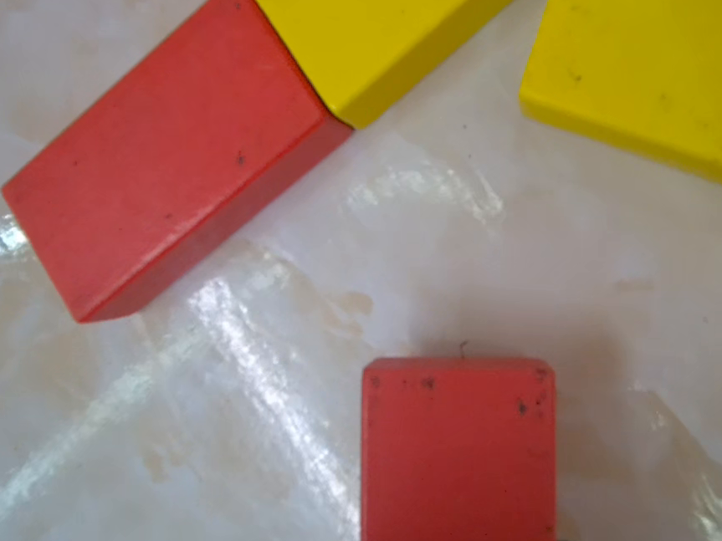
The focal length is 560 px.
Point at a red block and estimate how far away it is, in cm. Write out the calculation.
Location: (209, 129)
Edges: (43, 263), (291, 57)
Apparent span = √((291 − 43)² + (263 − 57)²) = 322 px
Real span ≈ 5.9 cm
Distance from the camera = focal length × real span ÷ apparent span = 560 × 5.9 ÷ 322 = 10.3 cm
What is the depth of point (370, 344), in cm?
11.3
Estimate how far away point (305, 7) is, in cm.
9.8
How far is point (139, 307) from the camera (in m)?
0.115
